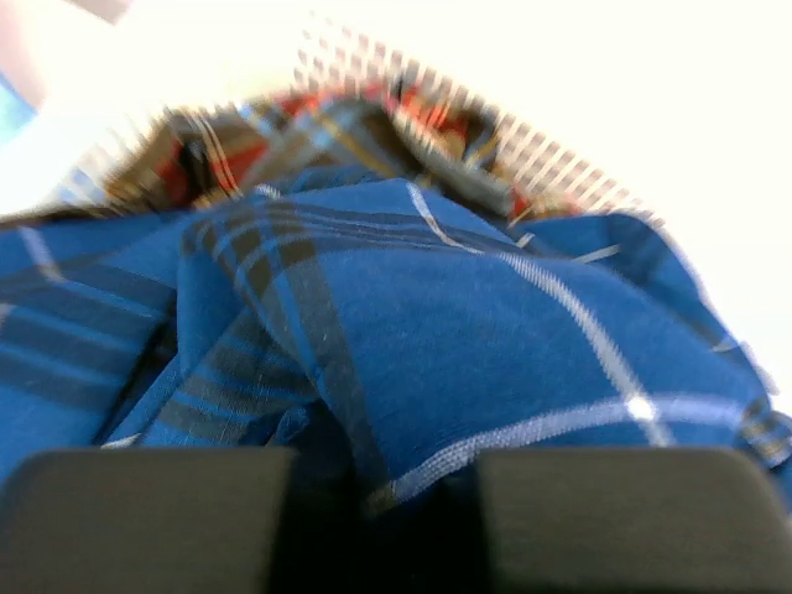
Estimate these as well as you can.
Question: How far the fingers are from the blue cloth at (359,364)?
Answer: It measures 7.2 centimetres.

